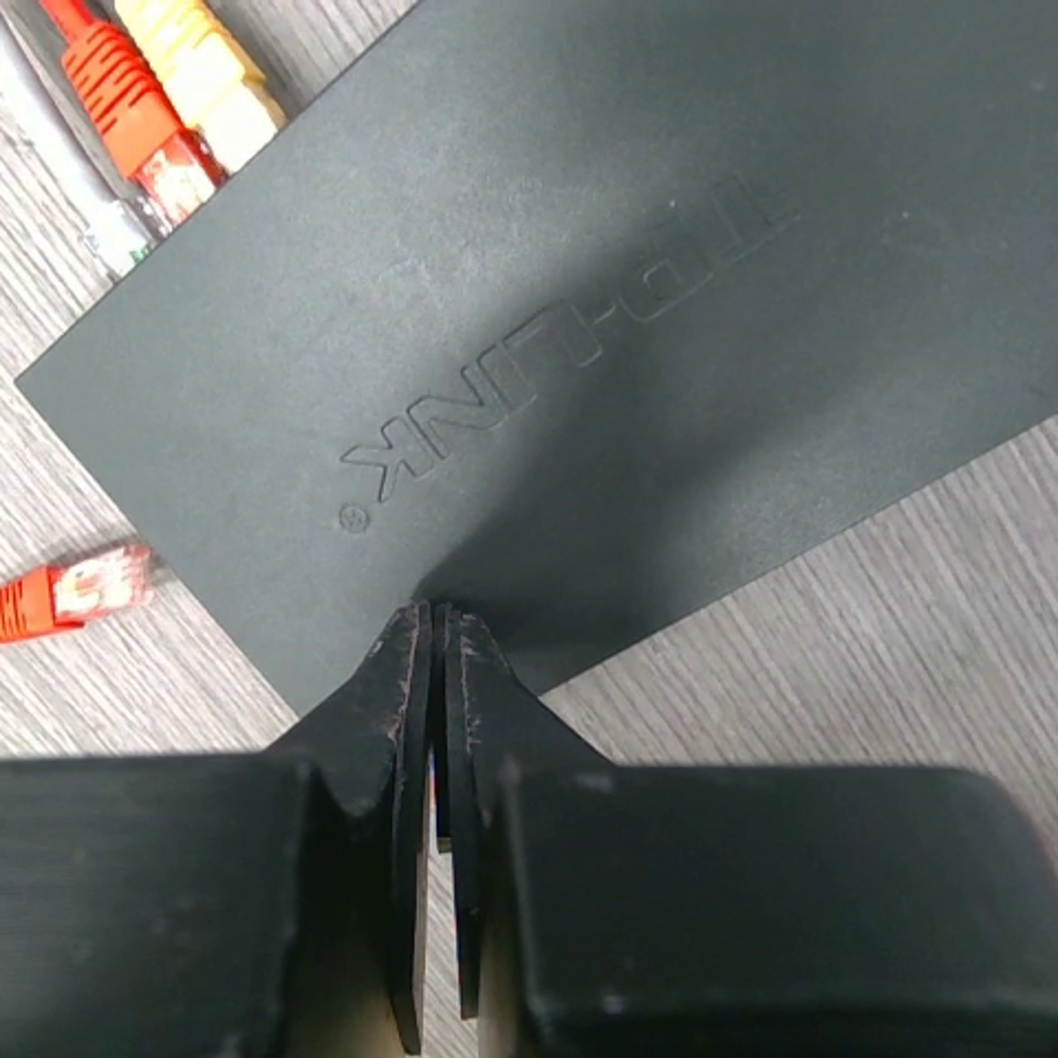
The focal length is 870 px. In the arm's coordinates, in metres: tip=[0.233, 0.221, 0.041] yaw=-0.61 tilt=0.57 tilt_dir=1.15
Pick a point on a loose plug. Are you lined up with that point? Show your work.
Loose plug: pixel (69, 591)
Spot straight below the gripper: (441, 632)
Error right in the picture ≈ -0.082 m
Error up in the picture ≈ -0.006 m, after correcting for the viewing angle (in raw pixels, the point is above the landing spot)
Picture right, in the arm's axes = (cos(yaw), sin(yaw)) = (cos(-0.61), sin(-0.61)) = (0.820, -0.573)
Picture up, in the arm's axes = (-sin(yaw), cos(yaw)) = (0.573, 0.820)
Move = error right × picture right + error up × picture up = -0.082 × (0.820, -0.573) + (-0.006) × (0.573, 0.820) = (-0.071, 0.042) m
Goal = tip + move = (0.233, 0.221) + (-0.071, 0.042) = (0.162, 0.263) m
Distance to move = √((-0.071)² + 0.042²) = 0.082 m
Lined up (within 0.02 m)? 0.082 ≥ 0.02, so no
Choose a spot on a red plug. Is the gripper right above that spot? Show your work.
Red plug: pixel (126, 106)
Spot straight below the gripper: (441, 632)
Error right in the picture ≈ -0.054 m
Error up in the picture ≈ 0.084 m
Picture right, in the arm's axes = (cos(yaw), sin(yaw)) = (cos(-0.61), sin(-0.61)) = (0.820, -0.573)
Picture up, in the arm's axes = (-sin(yaw), cos(yaw)) = (0.573, 0.820)
Move = error right × picture right + error up × picture up = -0.054 × (0.820, -0.573) + 0.084 × (0.573, 0.820) = (0.004, 0.100) m
Goal = tip + move = (0.233, 0.221) + (0.004, 0.100) = (0.237, 0.321) m
Distance to move = √(0.004² + 0.100²) = 0.100 m
Lined up (within 0.02 m)? 0.100 ≥ 0.02, so no
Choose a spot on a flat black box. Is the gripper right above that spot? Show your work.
Flat black box: pixel (631, 287)
Spot straight below the gripper: (441, 632)
Error right in the picture ≈ 0.028 m
Error up in the picture ≈ 0.057 m
Picture right, in the arm's axes = (cos(yaw), sin(yaw)) = (cos(-0.61), sin(-0.61)) = (0.820, -0.573)
Picture up, in the arm's axes = (-sin(yaw), cos(yaw)) = (0.573, 0.820)
Move = error right × picture right + error up × picture up = 0.028 × (0.820, -0.573) + 0.057 × (0.573, 0.820) = (0.056, 0.031) m
Goal = tip + move = (0.233, 0.221) + (0.056, 0.031) = (0.289, 0.252) m
Distance to move = √(0.056² + 0.031²) = 0.064 m
Lined up (within 0.02 m)? 0.064 ≥ 0.02, so no
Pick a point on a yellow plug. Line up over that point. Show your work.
Yellow plug: pixel (208, 71)
Spot straight below the gripper: (441, 632)
Error right in the picture ≈ -0.039 m
Error up in the picture ≈ 0.090 m
Picture right, in the arm's axes = (cos(yaw), sin(yaw)) = (cos(-0.61), sin(-0.61)) = (0.820, -0.573)
Picture up, in the arm's axes = (-sin(yaw), cos(yaw)) = (0.573, 0.820)
Move = error right × picture right + error up × picture up = -0.039 × (0.820, -0.573) + 0.090 × (0.573, 0.820) = (0.020, 0.096) m
Goal = tip + move = (0.233, 0.221) + (0.020, 0.096) = (0.253, 0.317) m
Distance to move = √(0.020² + 0.096²) = 0.098 m
Lined up to begin with (within 0.02 m)? 0.098 ≥ 0.02, so no
